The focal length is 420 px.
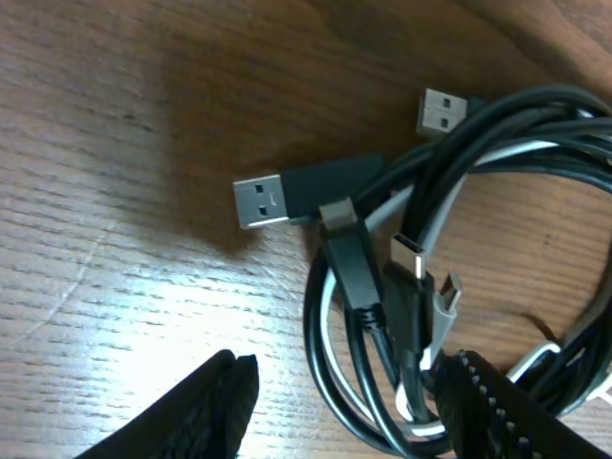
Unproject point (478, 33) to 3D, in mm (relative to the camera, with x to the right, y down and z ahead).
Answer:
(48, -54, 109)

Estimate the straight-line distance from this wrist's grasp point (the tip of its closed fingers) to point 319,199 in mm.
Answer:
43

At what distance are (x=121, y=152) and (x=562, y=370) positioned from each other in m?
0.163

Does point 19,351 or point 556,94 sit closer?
point 556,94

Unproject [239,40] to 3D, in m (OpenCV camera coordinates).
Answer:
(-0.016, -0.046, 0.101)

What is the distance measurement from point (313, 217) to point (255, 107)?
0.032 metres

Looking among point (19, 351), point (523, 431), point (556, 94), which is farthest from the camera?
point (19, 351)

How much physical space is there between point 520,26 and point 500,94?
0.019 metres

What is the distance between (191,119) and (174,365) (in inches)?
2.86

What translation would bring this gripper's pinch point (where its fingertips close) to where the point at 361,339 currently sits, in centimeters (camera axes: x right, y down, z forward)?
(0.5, -0.6, 0.7)

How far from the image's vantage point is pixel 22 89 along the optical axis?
0.324ft

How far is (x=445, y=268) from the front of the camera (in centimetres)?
13.3

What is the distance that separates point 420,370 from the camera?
92 mm

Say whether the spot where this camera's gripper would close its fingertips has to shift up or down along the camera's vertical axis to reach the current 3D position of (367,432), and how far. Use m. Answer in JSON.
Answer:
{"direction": "down", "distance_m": 0.021}

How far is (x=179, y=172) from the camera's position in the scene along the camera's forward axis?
110 mm

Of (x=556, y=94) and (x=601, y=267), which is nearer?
(x=556, y=94)

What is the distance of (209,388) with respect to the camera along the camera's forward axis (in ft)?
0.264

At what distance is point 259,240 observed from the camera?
119 millimetres

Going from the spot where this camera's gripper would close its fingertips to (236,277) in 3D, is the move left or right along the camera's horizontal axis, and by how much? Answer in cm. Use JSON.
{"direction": "left", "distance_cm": 2.9}

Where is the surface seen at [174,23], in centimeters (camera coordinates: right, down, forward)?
(-3.0, -4.7, 9.8)

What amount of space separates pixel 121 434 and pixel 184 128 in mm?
70

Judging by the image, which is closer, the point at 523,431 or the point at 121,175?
the point at 523,431

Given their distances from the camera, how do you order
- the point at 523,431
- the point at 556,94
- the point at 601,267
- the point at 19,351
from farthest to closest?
1. the point at 601,267
2. the point at 19,351
3. the point at 556,94
4. the point at 523,431

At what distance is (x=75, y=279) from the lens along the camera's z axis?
11.5 cm

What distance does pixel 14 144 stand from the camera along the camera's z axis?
0.102 m

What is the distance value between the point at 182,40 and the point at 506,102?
77mm

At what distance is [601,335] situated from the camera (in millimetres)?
140
